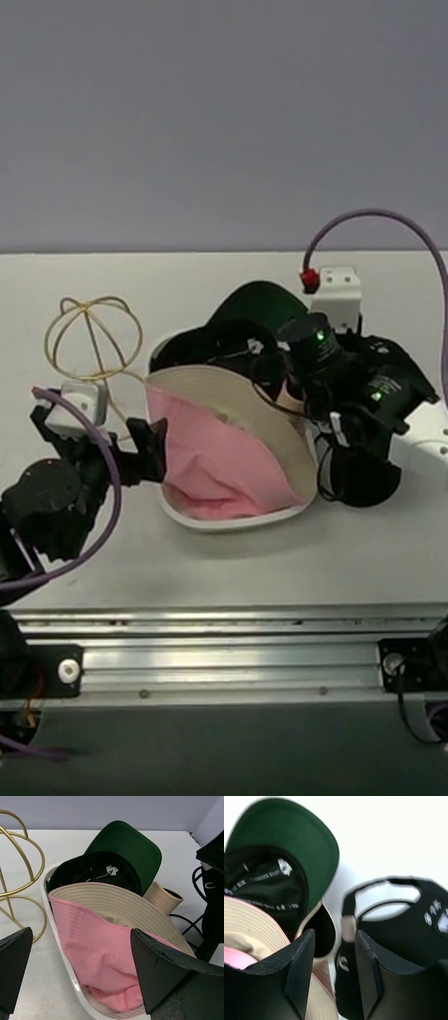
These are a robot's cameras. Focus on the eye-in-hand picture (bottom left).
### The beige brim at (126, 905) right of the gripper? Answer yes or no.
Yes

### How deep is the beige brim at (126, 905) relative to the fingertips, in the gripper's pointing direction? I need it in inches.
6.4

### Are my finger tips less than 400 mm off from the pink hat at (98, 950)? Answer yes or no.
Yes

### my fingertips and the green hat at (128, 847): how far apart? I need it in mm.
341

